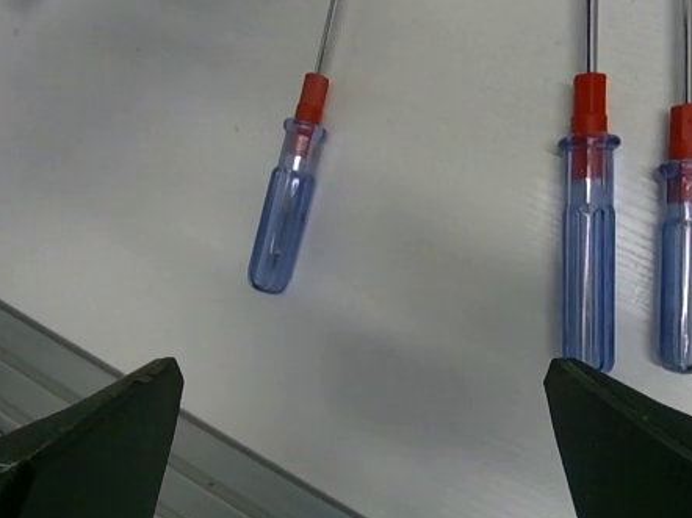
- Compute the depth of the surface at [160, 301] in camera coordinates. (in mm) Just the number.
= 323
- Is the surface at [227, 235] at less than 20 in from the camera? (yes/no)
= Yes.
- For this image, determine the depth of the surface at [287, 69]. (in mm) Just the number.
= 300
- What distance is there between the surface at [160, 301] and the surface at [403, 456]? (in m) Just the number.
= 0.147
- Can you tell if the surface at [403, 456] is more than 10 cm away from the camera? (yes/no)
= Yes.
